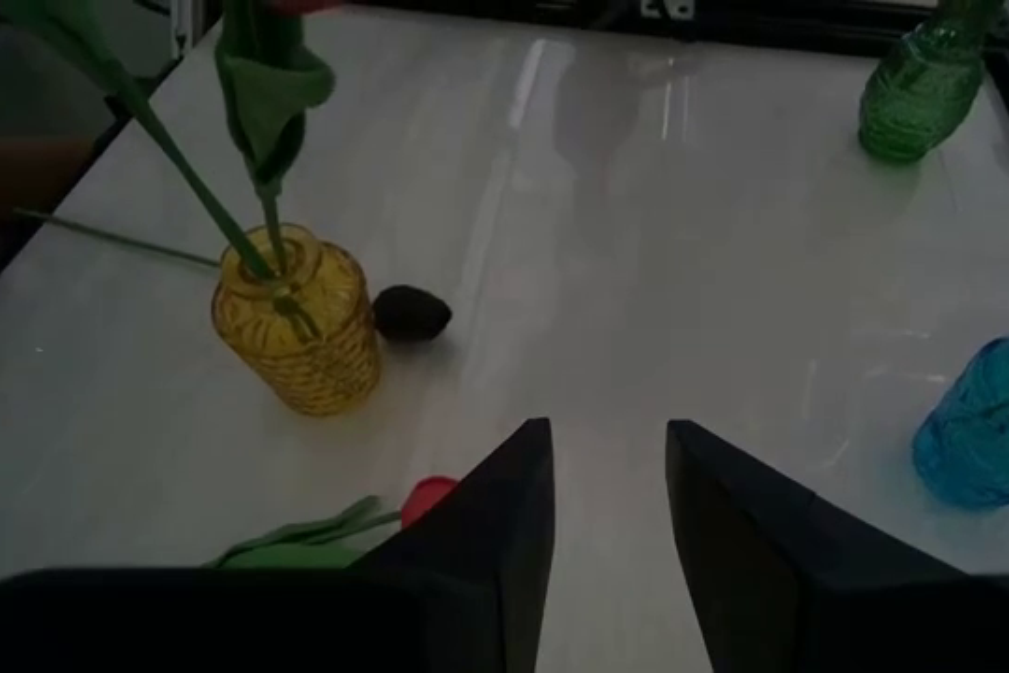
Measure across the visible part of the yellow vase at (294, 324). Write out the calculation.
Actual span ~ 6.9 cm
Opposite edges: (251, 367), (356, 263)
Span in pixels = sqrt((356 - 251)**2 + (367 - 263)**2) = 148 px
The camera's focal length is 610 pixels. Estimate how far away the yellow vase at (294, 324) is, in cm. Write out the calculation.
Distance from the camera = focal length * actual span / span in pixels = 610 * 6.9 / 148 = 28.4 cm
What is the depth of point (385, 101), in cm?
50.5
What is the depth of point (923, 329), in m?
0.385
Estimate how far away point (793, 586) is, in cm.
6.0
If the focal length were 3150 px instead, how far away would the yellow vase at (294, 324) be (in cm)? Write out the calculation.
Distance from the camera = focal length * actual span / span in pixels = 3150 * 6.9 / 148 = 146.9 cm
